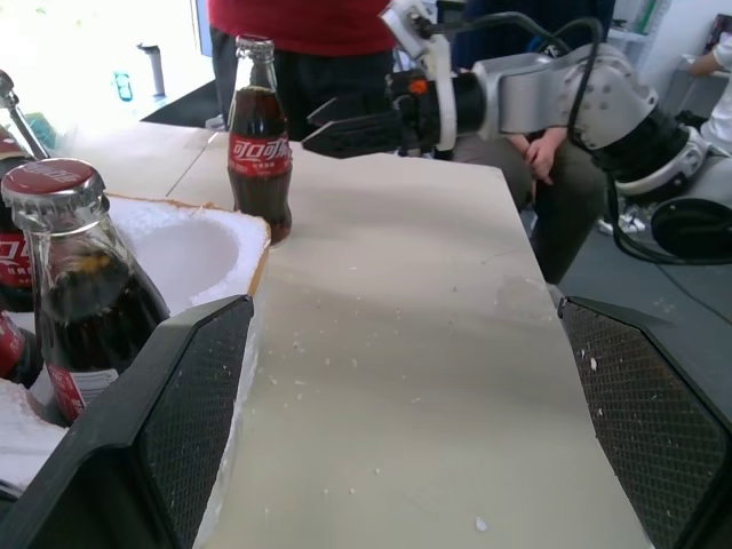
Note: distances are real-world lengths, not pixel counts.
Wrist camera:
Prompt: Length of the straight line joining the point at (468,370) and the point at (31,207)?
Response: They're about 290 mm apart.

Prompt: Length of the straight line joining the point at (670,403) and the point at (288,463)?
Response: They're about 240 mm apart.

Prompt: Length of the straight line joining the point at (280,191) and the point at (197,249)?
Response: They're about 161 mm apart.

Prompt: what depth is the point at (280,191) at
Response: The point at (280,191) sits about 413 mm away.

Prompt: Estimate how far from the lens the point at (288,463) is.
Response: Roughly 268 mm from the viewpoint.

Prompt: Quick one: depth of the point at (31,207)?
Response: It's roughly 140 mm from the lens.

